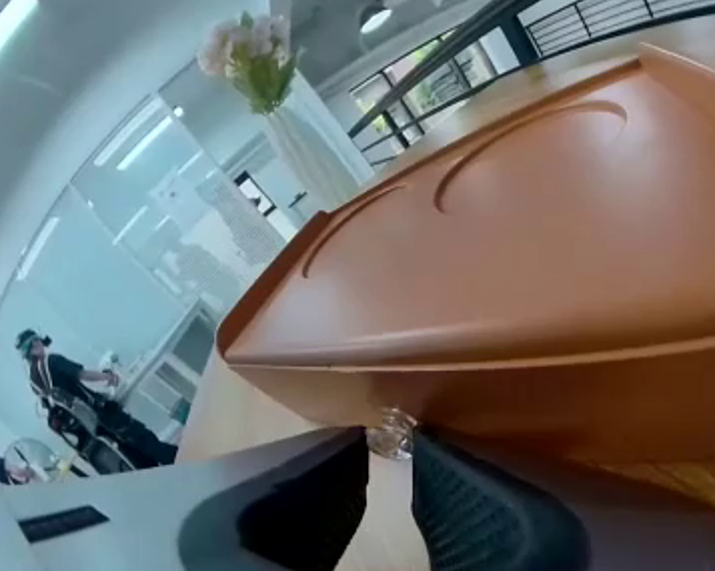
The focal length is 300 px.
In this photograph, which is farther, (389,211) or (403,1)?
(403,1)

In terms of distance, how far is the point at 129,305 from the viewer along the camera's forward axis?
8.410 feet

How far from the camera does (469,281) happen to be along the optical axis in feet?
0.289

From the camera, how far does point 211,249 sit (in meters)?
2.673

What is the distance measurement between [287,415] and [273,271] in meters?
0.114

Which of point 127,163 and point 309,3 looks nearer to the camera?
point 127,163

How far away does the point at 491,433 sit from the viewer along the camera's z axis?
0.298ft

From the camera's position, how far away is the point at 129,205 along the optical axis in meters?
2.385

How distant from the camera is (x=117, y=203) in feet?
7.705

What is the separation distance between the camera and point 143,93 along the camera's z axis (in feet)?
6.907

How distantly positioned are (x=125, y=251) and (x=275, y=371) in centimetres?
315.8

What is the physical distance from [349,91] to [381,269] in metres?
5.804

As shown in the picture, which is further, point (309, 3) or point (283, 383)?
point (309, 3)

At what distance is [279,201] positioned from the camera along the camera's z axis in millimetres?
4290

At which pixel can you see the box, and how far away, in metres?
(583, 285), 0.048 metres

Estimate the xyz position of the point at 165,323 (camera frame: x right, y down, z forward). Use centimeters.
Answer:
(-184.4, 37.0, 268.3)

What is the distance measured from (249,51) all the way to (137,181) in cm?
280.7

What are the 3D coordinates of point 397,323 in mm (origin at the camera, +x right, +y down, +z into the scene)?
(13, 12, 94)

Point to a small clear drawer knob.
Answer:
(393, 433)
